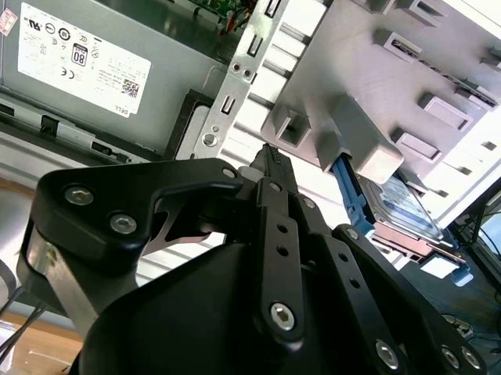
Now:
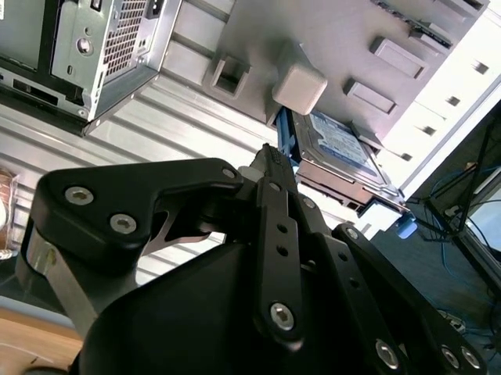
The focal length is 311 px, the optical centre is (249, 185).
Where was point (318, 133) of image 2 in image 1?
[379, 187]
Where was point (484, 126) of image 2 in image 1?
hidden
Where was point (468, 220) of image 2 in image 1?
[480, 231]
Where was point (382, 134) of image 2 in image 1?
[423, 175]
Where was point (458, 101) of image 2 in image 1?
[494, 146]
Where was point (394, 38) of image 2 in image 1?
[440, 94]
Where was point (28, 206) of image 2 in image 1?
hidden
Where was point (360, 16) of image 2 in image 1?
[412, 75]
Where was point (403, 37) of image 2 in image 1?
[449, 93]
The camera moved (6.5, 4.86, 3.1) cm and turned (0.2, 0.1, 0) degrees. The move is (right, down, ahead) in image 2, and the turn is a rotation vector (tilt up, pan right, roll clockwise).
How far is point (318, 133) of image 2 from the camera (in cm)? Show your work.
Same point in image 1: (379, 187)
Lens distortion: small
With the camera's turn undone = (379, 187) rotated by (-0.2, -0.1, 0) degrees = (378, 188)
Parallax in x = 378 - 318 = 60 px
Pixels from centre = 378 - 249 = 129 px
Depth = (focal length * move right - pixels from centre * move ahead) / parallax = (311 * 6.5 - 129 * 3.1) / 60 = (2021.5 - 399.9) / 60 = 1621.6 / 60 = 27.0 cm
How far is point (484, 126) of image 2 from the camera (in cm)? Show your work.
Same point in image 1: hidden, so can't triangulate
Depth by eye ~ 117.1 cm
